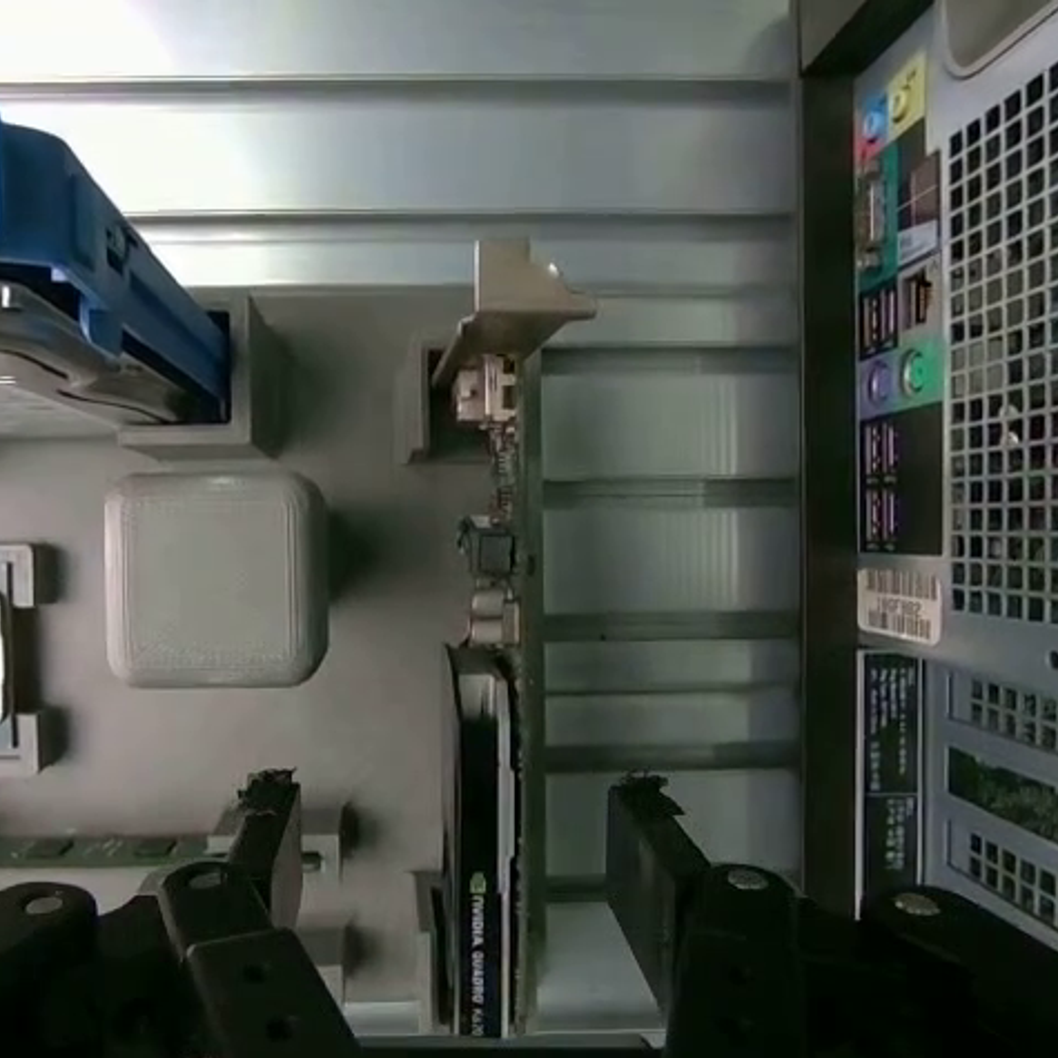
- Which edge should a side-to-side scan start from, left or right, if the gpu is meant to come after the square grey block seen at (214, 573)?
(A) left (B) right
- (A) left
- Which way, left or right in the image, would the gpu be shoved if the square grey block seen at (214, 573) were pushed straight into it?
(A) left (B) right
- (B) right
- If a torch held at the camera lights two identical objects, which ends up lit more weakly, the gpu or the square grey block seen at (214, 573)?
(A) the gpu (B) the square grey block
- (A) the gpu
